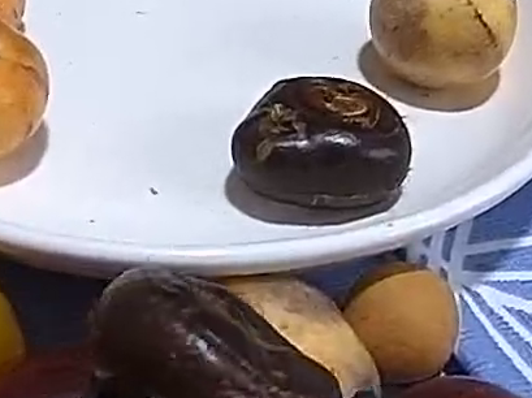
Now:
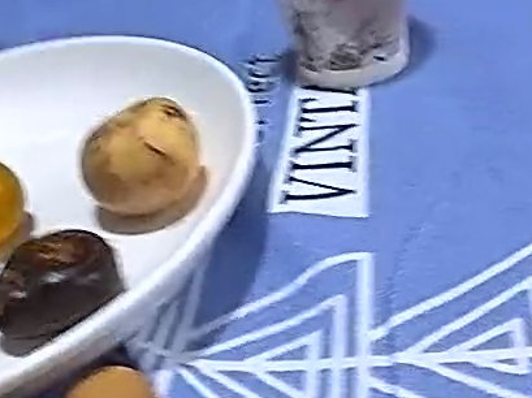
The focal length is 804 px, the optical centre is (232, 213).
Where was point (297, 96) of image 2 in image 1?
out of view
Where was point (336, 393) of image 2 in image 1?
out of view
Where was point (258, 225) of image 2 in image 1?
out of view
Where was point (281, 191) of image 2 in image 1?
out of view
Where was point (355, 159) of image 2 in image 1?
out of view
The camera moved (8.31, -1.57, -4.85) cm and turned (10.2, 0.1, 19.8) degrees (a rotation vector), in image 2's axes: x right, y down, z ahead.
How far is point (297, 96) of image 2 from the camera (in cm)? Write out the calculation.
Same point in image 1: out of view, so can't triangulate
Estimated depth ≈ 37.0 cm
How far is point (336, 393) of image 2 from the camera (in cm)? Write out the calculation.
Same point in image 1: out of view, so can't triangulate
Estimated depth ≈ 22.3 cm
